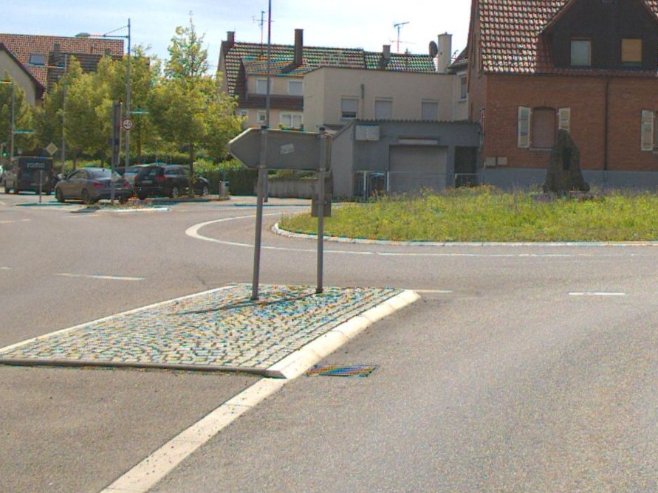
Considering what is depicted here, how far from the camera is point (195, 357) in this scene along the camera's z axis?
913 centimetres

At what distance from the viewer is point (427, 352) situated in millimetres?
9615

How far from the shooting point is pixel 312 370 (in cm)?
894

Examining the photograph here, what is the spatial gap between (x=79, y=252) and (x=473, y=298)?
32.7ft

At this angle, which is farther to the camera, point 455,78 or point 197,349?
point 455,78

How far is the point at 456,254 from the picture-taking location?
65.2 feet

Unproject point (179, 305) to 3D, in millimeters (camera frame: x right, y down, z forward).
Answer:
(-1484, 550, 12178)

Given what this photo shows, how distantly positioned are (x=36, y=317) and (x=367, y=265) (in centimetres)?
704

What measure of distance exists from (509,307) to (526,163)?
33489 millimetres

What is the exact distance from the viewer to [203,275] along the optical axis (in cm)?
1656

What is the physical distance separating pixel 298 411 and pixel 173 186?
1824 inches

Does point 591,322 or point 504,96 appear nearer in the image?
point 591,322

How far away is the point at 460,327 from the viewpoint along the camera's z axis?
11061mm

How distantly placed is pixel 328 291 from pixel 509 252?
7.43 m

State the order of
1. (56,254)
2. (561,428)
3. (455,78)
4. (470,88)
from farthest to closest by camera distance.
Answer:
(455,78)
(470,88)
(56,254)
(561,428)

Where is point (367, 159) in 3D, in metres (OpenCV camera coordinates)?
(1.54, -3.35, 47.81)

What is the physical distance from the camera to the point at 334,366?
922cm

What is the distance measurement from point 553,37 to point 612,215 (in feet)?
75.0

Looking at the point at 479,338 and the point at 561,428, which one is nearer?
the point at 561,428

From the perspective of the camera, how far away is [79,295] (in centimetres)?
1408

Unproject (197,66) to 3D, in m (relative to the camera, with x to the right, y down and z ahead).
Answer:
(-5.72, -7.48, 52.42)

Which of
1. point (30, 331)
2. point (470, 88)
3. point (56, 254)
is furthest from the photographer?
point (470, 88)

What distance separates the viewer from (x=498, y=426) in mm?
6841
